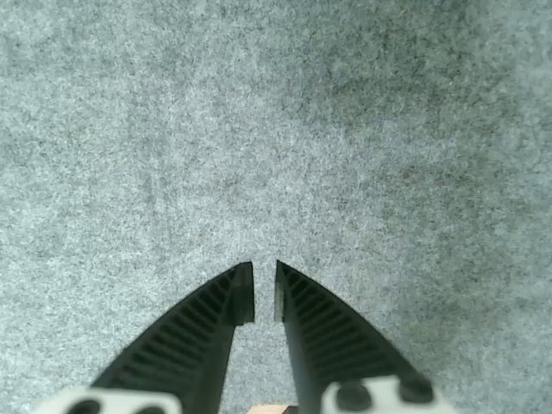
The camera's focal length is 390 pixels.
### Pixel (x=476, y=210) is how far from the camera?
~8.2 in

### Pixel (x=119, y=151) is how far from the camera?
~7.6 in

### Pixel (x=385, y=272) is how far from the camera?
~8.7 in

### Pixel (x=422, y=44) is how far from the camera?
~7.0 in

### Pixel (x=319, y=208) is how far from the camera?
~8.1 in

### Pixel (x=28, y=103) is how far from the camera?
~7.3 in

